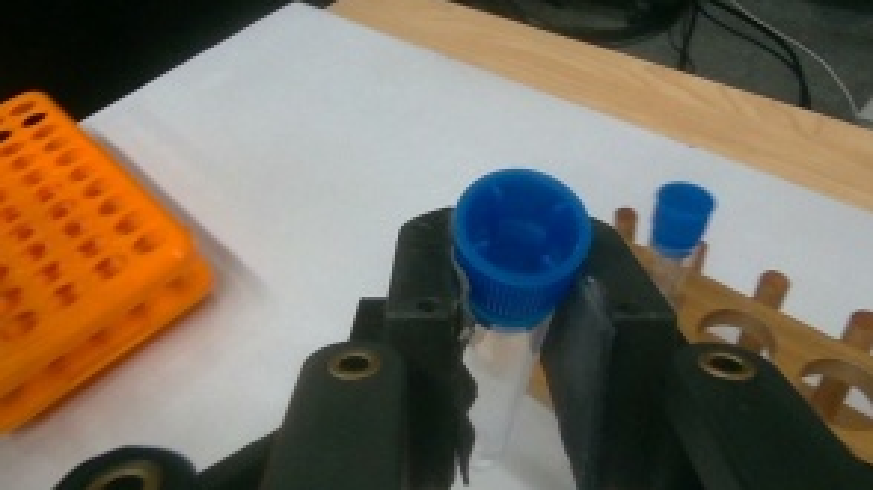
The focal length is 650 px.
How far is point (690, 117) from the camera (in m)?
0.441
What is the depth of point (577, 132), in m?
0.414
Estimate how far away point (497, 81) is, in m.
0.466
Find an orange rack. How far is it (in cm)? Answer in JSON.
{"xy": [51, 268], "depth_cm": 32.4}
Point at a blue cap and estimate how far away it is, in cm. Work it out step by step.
Position in the image: (521, 218)
Edge pixels: (522, 170), (522, 325)
Size in the image = 325 − 170 = 155 px
True size ≈ 2.2 cm
Depth = focal length × true size / size in the image = 650 × 2.2 / 155 = 9.2 cm
